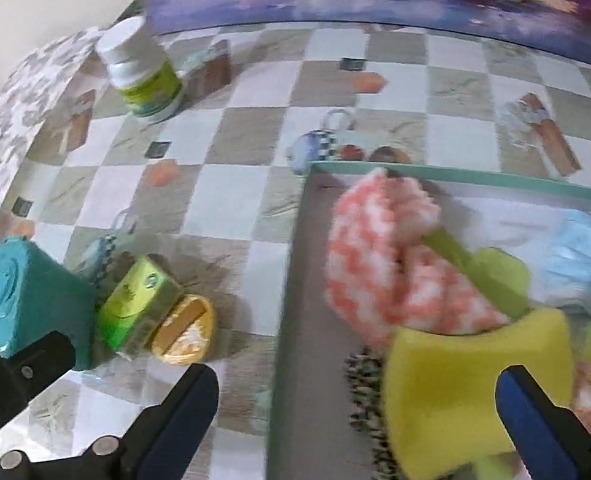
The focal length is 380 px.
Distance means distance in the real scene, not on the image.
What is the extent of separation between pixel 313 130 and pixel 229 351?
193 mm

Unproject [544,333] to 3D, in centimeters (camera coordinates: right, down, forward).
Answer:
(12.2, 4.6, 15.2)

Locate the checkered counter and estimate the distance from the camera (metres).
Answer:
[249, 137], 0.326 metres

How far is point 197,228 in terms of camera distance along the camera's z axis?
0.294 metres

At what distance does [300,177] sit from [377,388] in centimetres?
17.3

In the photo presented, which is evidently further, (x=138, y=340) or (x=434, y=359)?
(x=138, y=340)

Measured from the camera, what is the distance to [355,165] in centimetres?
25.7

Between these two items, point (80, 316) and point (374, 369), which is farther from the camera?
point (80, 316)

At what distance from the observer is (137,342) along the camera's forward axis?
0.778 feet

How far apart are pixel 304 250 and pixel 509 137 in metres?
0.204

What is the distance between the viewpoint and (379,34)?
36.6 cm

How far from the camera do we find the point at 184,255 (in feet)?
0.937

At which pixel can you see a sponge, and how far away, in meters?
(445,394), 0.144 meters

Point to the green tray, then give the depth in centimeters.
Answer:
(286, 382), 22.3 centimeters

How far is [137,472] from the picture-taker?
0.210ft

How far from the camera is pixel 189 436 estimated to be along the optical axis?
8.9 cm

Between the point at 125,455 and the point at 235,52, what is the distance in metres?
0.414

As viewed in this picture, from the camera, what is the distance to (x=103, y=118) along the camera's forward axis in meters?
0.384

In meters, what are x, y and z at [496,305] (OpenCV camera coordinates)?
(0.132, 0.043, 0.220)

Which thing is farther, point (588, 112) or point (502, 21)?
point (502, 21)
